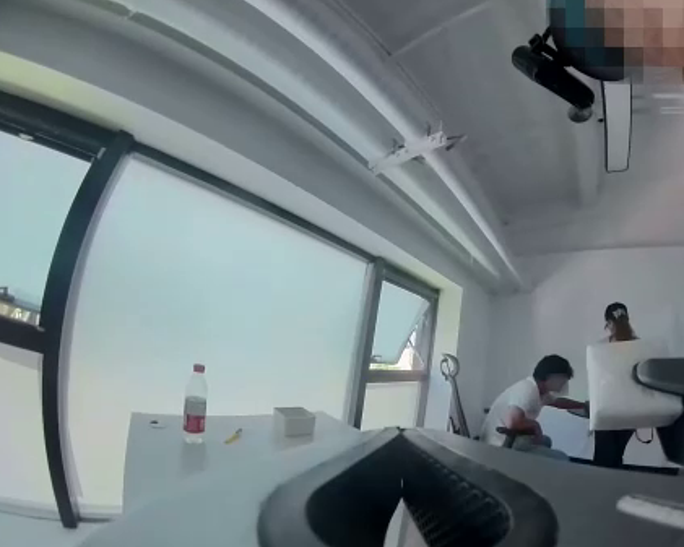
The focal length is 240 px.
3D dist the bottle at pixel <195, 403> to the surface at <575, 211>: 12.8ft
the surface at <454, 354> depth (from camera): 6.5ft
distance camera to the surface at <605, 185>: 6.4ft
